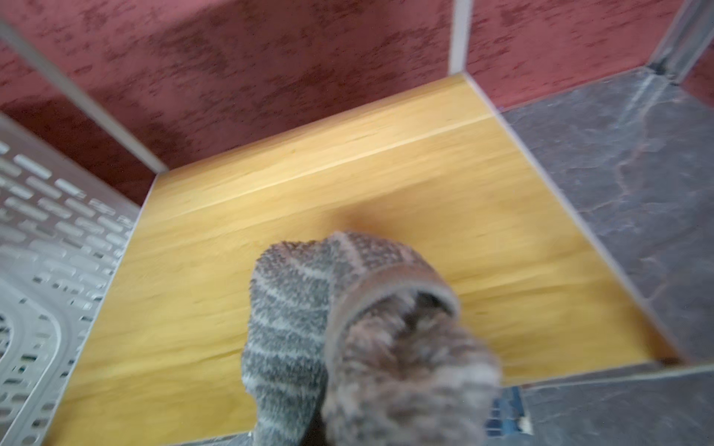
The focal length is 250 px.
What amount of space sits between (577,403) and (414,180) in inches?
8.77

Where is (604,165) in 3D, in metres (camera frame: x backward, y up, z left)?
(-0.302, 0.059, -0.305)

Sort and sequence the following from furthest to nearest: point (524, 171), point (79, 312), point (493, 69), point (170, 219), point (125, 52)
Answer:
1. point (493, 69)
2. point (125, 52)
3. point (79, 312)
4. point (170, 219)
5. point (524, 171)

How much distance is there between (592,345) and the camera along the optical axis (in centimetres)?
9.5

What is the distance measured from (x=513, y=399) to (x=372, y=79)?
0.369 m

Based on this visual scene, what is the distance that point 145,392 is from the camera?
131 mm

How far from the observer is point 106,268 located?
11.71 inches

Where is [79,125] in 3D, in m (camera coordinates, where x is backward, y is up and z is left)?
(-0.361, 0.124, 0.395)

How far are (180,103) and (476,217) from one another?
41.1 centimetres

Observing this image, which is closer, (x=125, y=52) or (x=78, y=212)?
(x=78, y=212)

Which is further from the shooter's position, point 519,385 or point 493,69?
point 493,69

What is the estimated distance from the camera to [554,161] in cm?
32.3

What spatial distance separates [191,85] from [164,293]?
0.961 feet

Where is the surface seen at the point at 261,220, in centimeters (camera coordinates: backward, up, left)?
(-17.4, -0.2, 6.3)

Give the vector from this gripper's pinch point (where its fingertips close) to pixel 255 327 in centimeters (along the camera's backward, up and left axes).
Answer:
(0.2, 1.3, 3.7)

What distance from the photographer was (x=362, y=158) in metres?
0.180

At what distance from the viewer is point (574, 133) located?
1.107ft

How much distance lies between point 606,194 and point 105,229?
0.587 metres

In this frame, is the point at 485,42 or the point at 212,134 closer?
the point at 485,42

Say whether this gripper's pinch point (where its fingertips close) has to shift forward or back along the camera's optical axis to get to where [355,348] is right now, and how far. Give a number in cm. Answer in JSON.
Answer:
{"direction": "back", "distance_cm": 4.1}

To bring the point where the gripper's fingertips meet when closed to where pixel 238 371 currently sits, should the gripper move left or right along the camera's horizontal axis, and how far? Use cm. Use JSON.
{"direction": "left", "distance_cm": 5.7}

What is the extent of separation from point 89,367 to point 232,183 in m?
0.136

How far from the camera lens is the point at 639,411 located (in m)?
0.193

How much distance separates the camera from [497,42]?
34.6cm

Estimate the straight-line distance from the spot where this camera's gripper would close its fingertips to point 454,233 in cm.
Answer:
7.8

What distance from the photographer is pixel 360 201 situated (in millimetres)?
161

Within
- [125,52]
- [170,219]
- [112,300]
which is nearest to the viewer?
[112,300]
